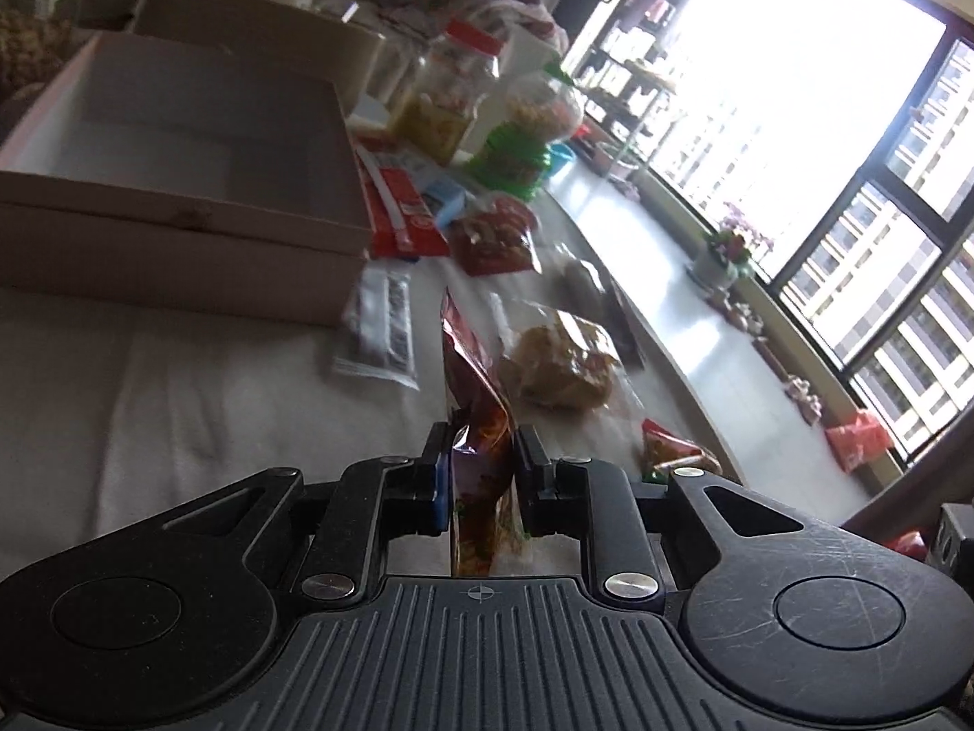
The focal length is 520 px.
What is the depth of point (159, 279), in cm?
21.3
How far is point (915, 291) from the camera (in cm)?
189.6
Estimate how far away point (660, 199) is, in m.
3.134
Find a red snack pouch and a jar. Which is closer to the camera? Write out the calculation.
Red snack pouch: at (482, 462), depth ≈ 13.4 cm
Jar: at (459, 71), depth ≈ 46.6 cm
Comparison: 13.4 < 46.6
Answer: red snack pouch
